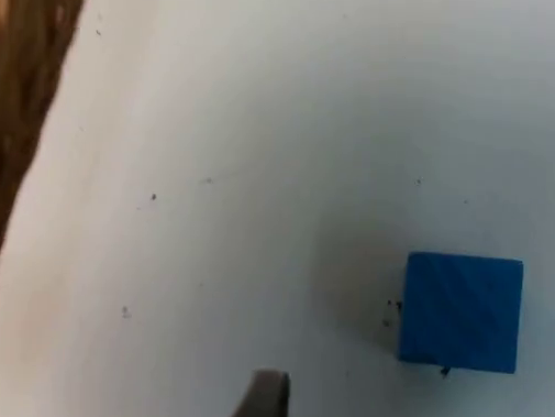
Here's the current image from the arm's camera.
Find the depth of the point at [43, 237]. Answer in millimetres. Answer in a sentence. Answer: The distance between the lens and the point at [43, 237] is 366 millimetres.
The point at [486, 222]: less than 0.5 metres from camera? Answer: Yep
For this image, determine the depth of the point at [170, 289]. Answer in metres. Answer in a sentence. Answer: In camera coordinates, the point at [170, 289] has a depth of 0.348 metres.
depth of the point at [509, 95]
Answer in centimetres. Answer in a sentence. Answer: The point at [509, 95] has a depth from the camera of 34.3 centimetres.
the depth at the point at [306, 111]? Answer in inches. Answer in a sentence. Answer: Seen from the camera, the point at [306, 111] lies at a depth of 14.2 inches.
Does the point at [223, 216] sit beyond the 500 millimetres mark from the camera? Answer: Nope
